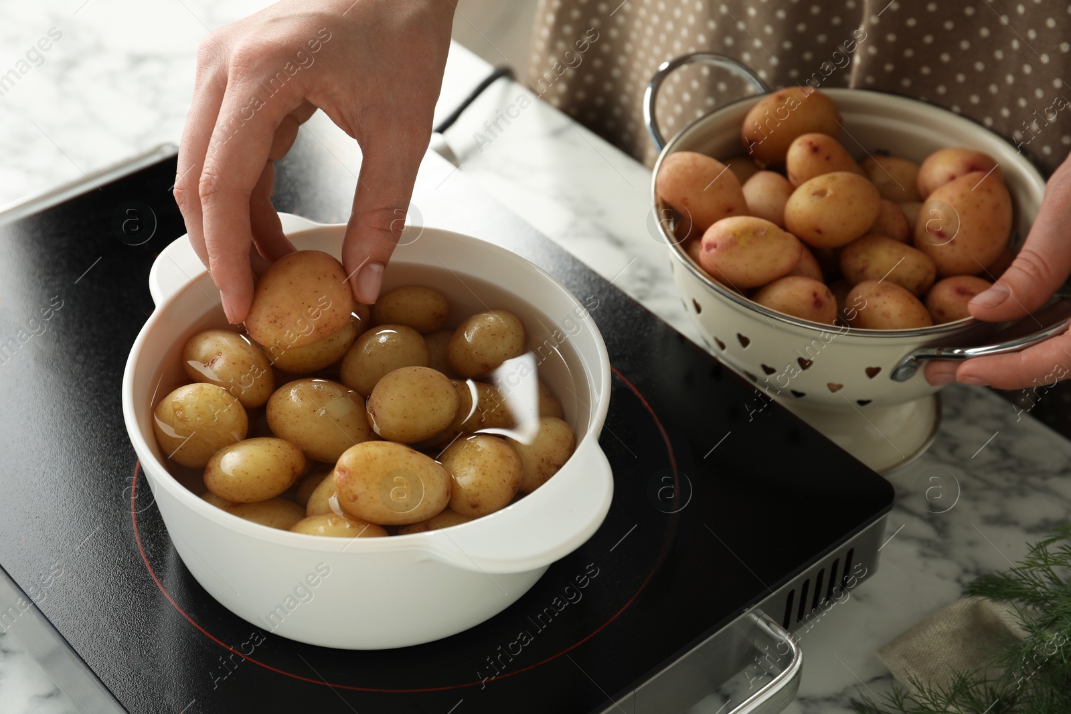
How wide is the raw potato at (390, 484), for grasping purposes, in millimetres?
Around 34 millimetres.
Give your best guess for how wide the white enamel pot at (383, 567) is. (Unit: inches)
Around 7.4 inches.
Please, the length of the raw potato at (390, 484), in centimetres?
Around 4.7 centimetres.
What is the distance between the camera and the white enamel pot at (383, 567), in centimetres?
Around 56.0 centimetres.
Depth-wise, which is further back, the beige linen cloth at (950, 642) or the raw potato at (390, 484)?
The beige linen cloth.
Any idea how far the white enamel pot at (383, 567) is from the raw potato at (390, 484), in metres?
Around 0.039 metres.
